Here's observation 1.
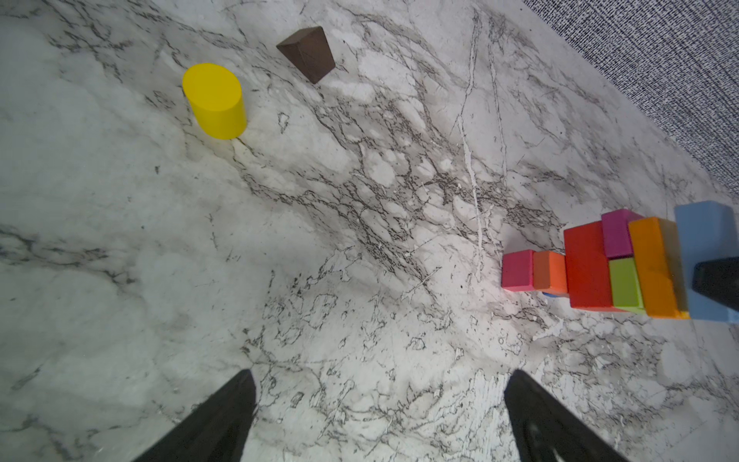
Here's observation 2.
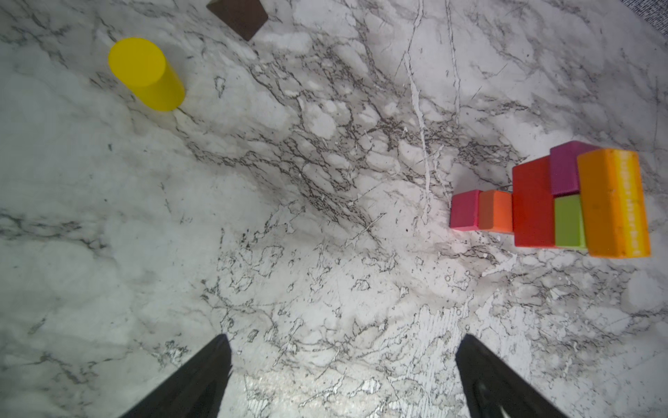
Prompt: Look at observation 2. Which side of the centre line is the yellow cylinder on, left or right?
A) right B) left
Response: B

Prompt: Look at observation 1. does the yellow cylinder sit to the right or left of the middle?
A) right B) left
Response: B

